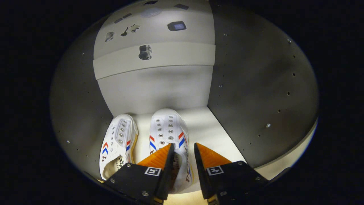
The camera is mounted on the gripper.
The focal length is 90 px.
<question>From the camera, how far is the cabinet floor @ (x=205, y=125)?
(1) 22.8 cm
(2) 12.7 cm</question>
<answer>1</answer>
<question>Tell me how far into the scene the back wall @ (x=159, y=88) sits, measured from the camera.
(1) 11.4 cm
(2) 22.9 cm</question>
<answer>2</answer>
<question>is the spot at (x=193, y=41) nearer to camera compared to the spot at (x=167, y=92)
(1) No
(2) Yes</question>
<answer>2</answer>
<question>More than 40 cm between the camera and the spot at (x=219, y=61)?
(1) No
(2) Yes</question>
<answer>1</answer>
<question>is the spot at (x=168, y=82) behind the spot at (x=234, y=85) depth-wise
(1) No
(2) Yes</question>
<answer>2</answer>
